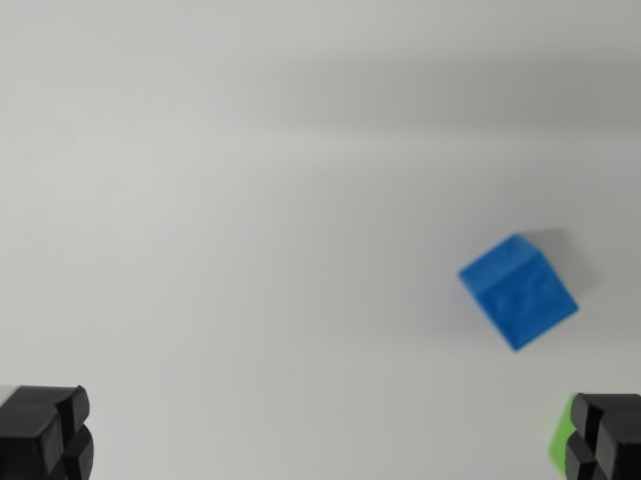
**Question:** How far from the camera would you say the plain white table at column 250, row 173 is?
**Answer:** Maybe 17.6 inches.

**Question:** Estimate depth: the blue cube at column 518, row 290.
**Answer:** I'd estimate 16.3 inches.

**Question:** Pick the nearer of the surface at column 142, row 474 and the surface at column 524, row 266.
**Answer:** The surface at column 524, row 266 is nearer.

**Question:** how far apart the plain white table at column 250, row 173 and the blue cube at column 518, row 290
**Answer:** Looks like 8.3 inches.

